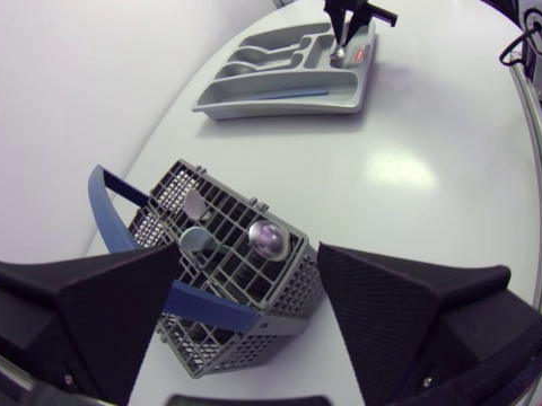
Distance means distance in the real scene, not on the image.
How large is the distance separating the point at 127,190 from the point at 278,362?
0.27 meters

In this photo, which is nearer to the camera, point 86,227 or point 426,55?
point 426,55

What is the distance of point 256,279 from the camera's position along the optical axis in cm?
18.2

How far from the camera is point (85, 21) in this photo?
42.6cm

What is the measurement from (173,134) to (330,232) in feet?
1.64

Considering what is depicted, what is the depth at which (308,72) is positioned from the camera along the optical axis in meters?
0.40

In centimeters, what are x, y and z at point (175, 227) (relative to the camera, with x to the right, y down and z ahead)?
(-9.9, 2.6, 25.3)

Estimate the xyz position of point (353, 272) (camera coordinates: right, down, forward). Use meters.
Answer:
(0.029, 0.024, 0.083)

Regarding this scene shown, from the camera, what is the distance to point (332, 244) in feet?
0.97

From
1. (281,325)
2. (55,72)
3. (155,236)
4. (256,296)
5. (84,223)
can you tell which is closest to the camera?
(256,296)

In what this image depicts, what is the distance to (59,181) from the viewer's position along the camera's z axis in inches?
19.44

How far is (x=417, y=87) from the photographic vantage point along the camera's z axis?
33.2cm

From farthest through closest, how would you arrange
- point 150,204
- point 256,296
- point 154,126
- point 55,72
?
point 154,126, point 55,72, point 150,204, point 256,296

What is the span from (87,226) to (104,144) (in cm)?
23.5

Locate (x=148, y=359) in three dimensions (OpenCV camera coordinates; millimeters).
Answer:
(-191, 261, 327)

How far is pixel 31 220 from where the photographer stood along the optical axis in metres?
0.44

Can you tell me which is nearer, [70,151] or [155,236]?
[155,236]

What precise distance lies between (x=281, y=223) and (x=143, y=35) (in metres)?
0.77

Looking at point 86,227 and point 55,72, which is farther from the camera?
point 86,227

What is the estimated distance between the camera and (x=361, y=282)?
0.08m

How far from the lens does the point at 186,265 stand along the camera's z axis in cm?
22.0

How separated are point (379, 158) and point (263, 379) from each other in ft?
1.02

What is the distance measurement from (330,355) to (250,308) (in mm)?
138
